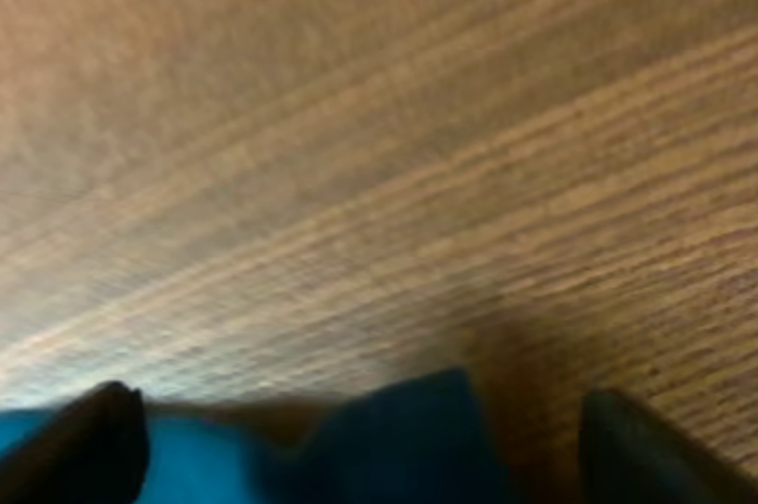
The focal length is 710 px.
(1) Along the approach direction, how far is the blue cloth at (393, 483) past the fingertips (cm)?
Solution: 1 cm.
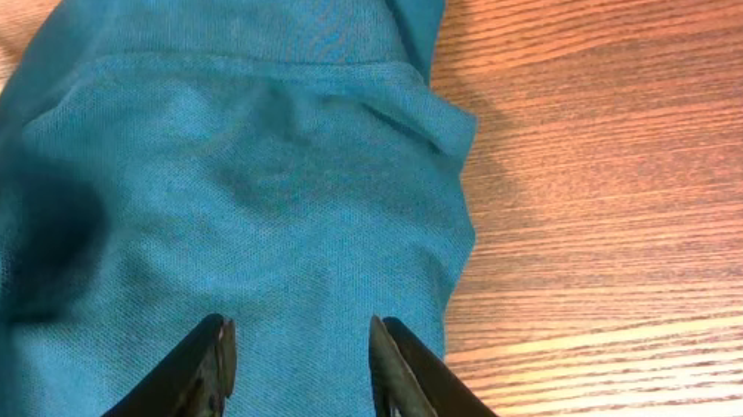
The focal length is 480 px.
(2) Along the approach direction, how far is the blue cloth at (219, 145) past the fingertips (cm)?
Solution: 12 cm.
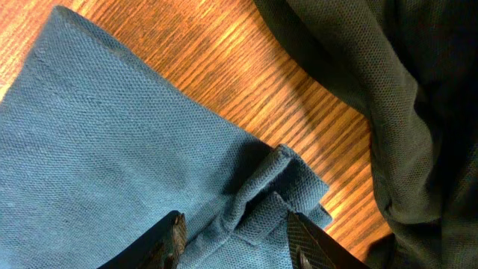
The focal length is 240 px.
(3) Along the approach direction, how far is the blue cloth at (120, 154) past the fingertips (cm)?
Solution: 2 cm.
